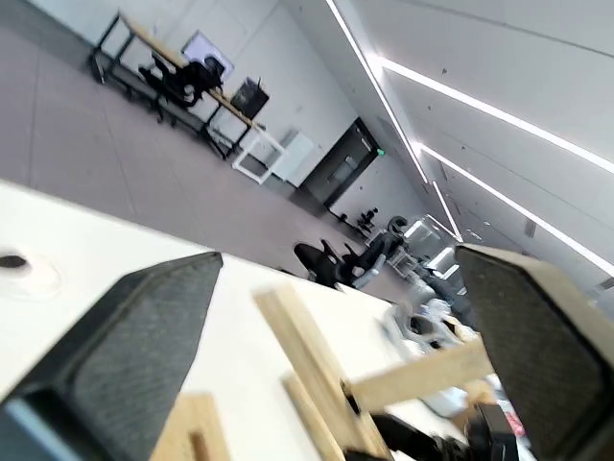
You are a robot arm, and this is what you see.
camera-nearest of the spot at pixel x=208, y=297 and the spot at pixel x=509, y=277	the spot at pixel x=509, y=277
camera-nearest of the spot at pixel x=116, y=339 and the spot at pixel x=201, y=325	the spot at pixel x=116, y=339
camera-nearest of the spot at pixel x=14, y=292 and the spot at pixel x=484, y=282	the spot at pixel x=484, y=282
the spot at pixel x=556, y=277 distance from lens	6.2 cm
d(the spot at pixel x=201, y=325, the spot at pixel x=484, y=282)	8.1 cm
